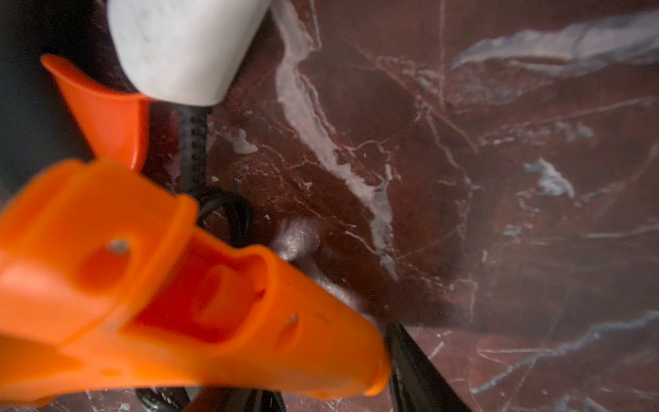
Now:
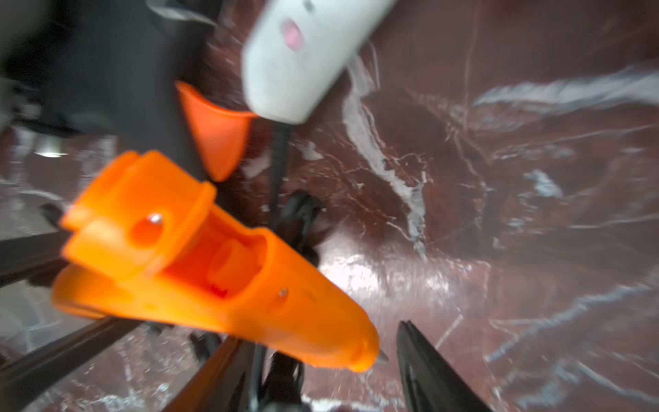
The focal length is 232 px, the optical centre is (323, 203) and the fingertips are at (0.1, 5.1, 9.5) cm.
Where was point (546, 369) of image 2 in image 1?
[547, 405]
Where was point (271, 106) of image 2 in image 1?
[158, 81]
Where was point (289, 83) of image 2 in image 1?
[173, 42]
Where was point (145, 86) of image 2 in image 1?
out of view
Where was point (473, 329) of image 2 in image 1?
[456, 358]
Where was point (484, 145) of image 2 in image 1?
[469, 125]
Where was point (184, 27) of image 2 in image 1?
out of view
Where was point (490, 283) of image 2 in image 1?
[478, 305]
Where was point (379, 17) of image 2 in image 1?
out of view
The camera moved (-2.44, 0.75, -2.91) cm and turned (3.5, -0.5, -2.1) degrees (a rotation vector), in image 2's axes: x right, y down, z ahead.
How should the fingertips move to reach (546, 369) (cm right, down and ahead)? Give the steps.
Same point in image 1: (547, 405)
Lens distortion: small
Without the rotation = (547, 405) rotated by (-3.5, 0.5, 2.1) degrees = (556, 442)
Parallax in y = 442 - 369 = 73 px
Pixels from centre = 442 - 203 = 239 px
Depth = (focal length * move down - pixels from centre * move ahead) / parallax = (232 * 0.75 - 239 * (-2.91)) / 73 = (174 - (-695.49)) / 73 = 869.49 / 73 = 11.9 cm
Right of the camera ≈ 11.5 cm
Down from the camera ≈ 8.0 cm
From the fingertips = (right, down, depth) - fingertips = (11.5, 8.0, 11.9) - (0.1, 5.1, 9.5) = (11.4, 2.9, 2.4) cm
Between the fingers? no
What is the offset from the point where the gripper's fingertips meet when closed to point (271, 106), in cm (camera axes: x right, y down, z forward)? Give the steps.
Same point in image 1: (158, 81)
Lens distortion: small
Without the rotation = (158, 81) rotated by (-3.5, 0.5, 2.1) degrees = (170, 94)
Parallax in x = 170 - 271 = -101 px
Pixels from centre = 170 - 323 = -153 px
Depth = (focal length * move right - pixels from centre * move ahead) / parallax = (232 * (-2.44) - (-153) * (-2.91)) / (-101) = (-566.08 - 445.23) / (-101) = -1011.31 / (-101) = 10.0 cm
Right of the camera ≈ -2.3 cm
Down from the camera ≈ -3.9 cm
From the fingertips = (right, down, depth) - fingertips = (-2.3, -3.9, 10.0) - (0.1, 5.1, 9.5) = (-2.4, -9.0, 0.5) cm
Between the fingers? no
